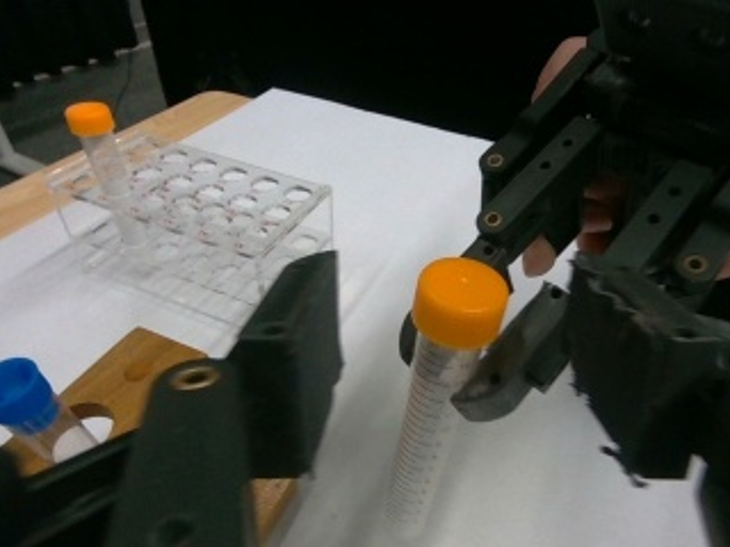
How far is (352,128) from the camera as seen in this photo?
1.782 ft

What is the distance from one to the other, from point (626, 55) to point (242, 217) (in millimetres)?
215

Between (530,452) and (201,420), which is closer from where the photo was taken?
(201,420)

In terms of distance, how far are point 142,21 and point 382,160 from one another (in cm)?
255.2

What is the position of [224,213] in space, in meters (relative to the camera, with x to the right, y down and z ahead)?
(-0.081, -0.036, 0.299)

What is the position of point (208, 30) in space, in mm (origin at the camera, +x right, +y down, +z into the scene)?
(-424, -666, 1393)

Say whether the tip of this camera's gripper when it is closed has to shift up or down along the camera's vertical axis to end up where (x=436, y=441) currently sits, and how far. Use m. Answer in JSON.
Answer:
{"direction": "down", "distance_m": 0.042}

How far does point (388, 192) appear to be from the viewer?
1.472 feet

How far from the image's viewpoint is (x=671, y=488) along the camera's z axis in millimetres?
242

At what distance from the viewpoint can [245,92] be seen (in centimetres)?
153.1

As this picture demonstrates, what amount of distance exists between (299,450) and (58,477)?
3.4 cm

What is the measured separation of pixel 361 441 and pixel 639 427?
0.21 m

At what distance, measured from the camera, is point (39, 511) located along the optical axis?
6.5cm

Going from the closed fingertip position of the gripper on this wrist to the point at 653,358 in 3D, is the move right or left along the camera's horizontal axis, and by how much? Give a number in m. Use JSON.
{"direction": "right", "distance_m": 0.022}

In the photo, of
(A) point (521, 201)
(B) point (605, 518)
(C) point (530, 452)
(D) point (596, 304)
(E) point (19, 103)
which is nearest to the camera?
(D) point (596, 304)

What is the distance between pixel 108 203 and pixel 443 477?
9.61 inches

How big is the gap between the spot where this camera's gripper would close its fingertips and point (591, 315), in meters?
0.03

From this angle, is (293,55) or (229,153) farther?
(293,55)

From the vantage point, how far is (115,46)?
2.33m

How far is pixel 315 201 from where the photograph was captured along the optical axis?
305 millimetres

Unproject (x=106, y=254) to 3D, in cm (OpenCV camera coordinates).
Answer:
(-18.4, -1.4, 37.1)

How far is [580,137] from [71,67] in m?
2.58

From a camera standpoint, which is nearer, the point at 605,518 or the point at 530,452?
the point at 605,518

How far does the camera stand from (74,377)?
0.29 m

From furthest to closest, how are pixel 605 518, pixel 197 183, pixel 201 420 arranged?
1. pixel 197 183
2. pixel 605 518
3. pixel 201 420

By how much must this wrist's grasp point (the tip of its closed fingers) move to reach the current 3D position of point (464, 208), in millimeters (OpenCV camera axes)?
(69, -65, 320)

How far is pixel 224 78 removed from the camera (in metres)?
1.50
